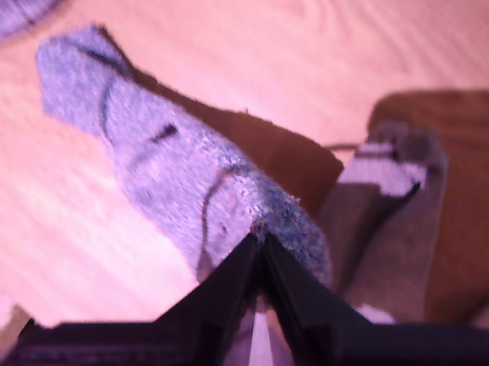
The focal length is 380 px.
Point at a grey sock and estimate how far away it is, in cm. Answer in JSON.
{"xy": [381, 209], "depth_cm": 19.8}
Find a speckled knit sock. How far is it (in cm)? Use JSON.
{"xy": [189, 179], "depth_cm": 21.4}
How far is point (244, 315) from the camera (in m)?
0.099
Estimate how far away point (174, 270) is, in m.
0.252
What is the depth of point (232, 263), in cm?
10.7
